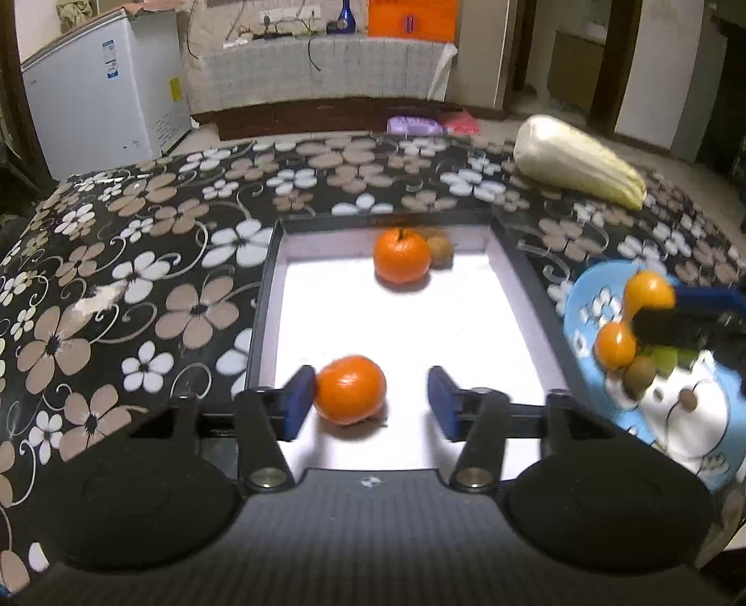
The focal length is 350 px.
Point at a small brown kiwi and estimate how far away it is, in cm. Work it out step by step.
Location: (441, 249)
Opposite edges: (438, 235), (444, 267)
Apparent span = √((444 - 438)² + (267 - 235)²) = 33 px
Physical span ≈ 2.5 cm
Depth = focal length × physical span / apparent span = 350 × 2.5 / 33 = 26.5 cm
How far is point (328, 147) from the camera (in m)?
0.449
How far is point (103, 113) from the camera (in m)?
1.158
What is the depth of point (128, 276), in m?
0.269
